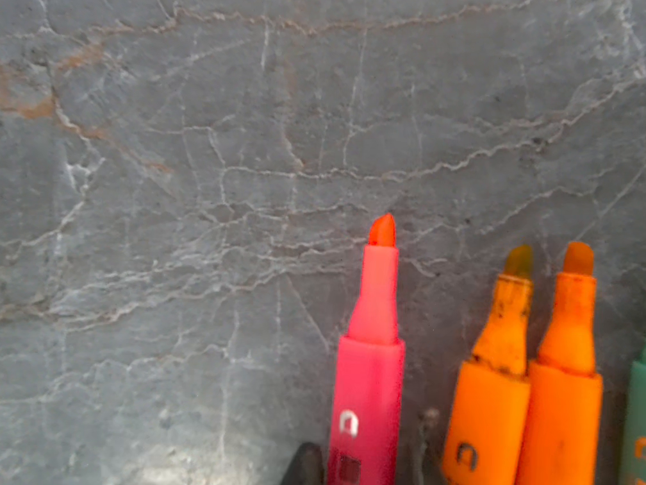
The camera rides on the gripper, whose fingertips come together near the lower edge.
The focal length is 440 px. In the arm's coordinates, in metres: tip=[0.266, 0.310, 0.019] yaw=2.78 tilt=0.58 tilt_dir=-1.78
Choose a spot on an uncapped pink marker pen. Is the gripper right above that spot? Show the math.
Uncapped pink marker pen: pixel (370, 377)
Where the gripper would land: (356, 468)
Offset right in the image: about 0.003 m
Offset up in the image: about 0.019 m
Image right, in the arm's axes = (cos(yaw), sin(yaw)) = (cos(2.78), sin(2.78)) = (-0.935, 0.354)
Image up, in the arm's axes = (-sin(yaw), cos(yaw)) = (-0.354, -0.935)
Move = offset right * image right + offset up * image up = 0.003 * (-0.935, 0.354) + 0.019 * (-0.354, -0.935) = (-0.010, -0.017) m
Goal = tip + move = (0.266, 0.310) + (-0.010, -0.017) = (0.256, 0.293) m
Length of the move = sqrt((-0.010)^2 + (-0.017)^2) = 0.01972 m
Lined up (within 0.02 m)? 0.01972 < 0.02, so yes
